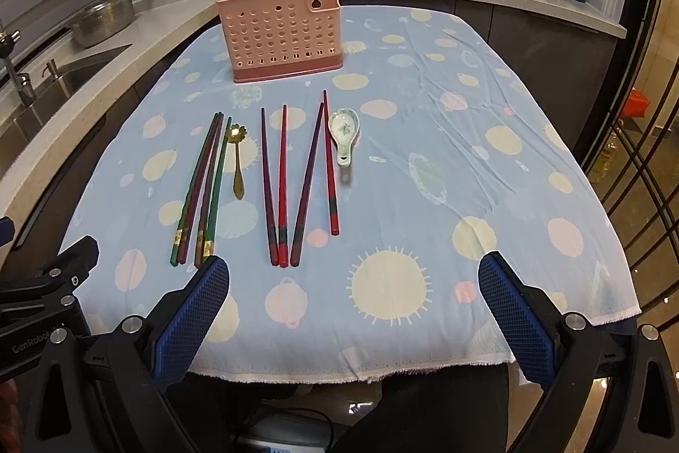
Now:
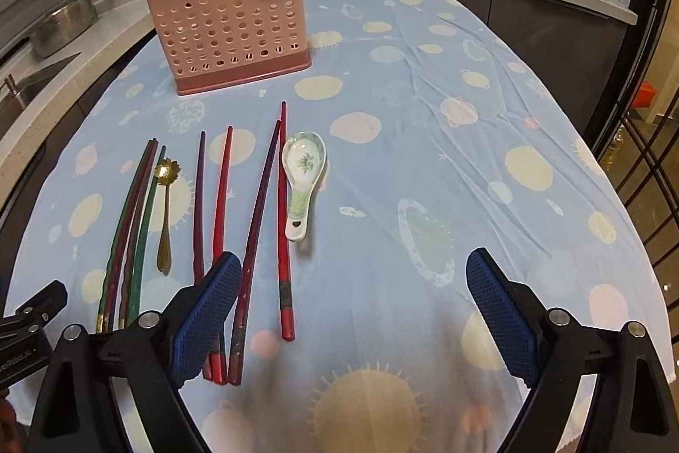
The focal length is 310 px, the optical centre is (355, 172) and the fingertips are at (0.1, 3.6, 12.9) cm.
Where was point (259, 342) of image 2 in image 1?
[313, 236]
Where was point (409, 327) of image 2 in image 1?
[416, 227]
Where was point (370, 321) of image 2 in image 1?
[390, 224]
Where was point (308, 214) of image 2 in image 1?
[347, 160]
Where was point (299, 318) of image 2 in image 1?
[342, 221]
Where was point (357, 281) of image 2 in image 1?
[381, 199]
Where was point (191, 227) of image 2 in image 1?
[260, 168]
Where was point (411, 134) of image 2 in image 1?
[418, 113]
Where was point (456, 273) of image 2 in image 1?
[447, 197]
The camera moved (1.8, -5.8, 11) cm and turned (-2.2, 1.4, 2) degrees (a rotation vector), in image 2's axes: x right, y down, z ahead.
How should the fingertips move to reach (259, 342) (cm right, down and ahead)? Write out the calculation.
Same point in image 1: (313, 236)
Lens distortion: too large to triangulate
Depth by eye ≈ 16.7 cm
Right of the camera ≈ -6.0 cm
Down from the camera ≈ 10.7 cm
Offset = (right, down, depth) − fingertips = (-6.0, 10.7, 16.7) − (0.1, 3.6, 12.9) = (-6.1, 7.1, 3.8) cm
Between the fingers? no
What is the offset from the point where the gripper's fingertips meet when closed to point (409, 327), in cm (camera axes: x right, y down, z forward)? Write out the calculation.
Same point in image 1: (416, 227)
Lens distortion: too large to triangulate
Depth by eye ≈ 17.3 cm
Right of the camera ≈ 3.4 cm
Down from the camera ≈ 9.6 cm
Offset = (right, down, depth) − fingertips = (3.4, 9.6, 17.3) − (0.1, 3.6, 12.9) = (3.3, 6.0, 4.4) cm
Between the fingers? no
